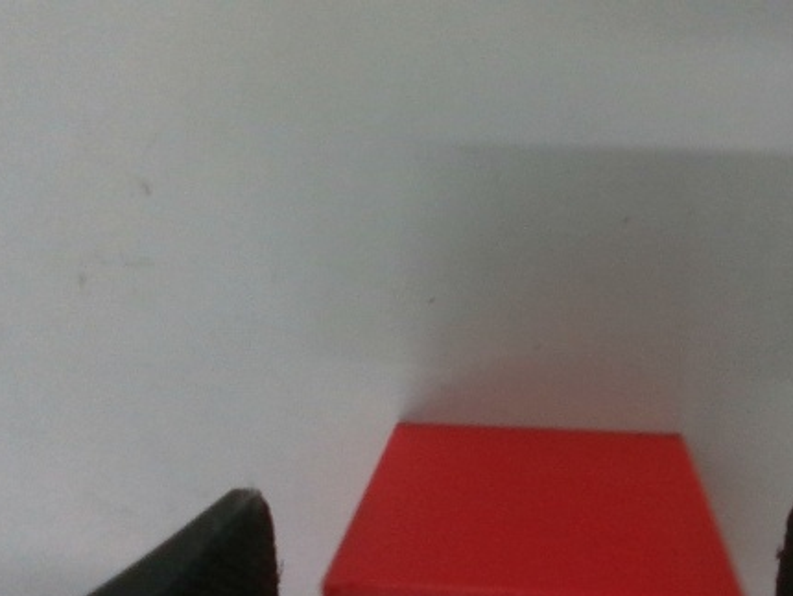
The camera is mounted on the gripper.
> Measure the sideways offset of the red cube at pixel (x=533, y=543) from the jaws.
right 0.1 cm
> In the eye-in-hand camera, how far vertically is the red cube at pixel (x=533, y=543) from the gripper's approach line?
up 0.1 cm
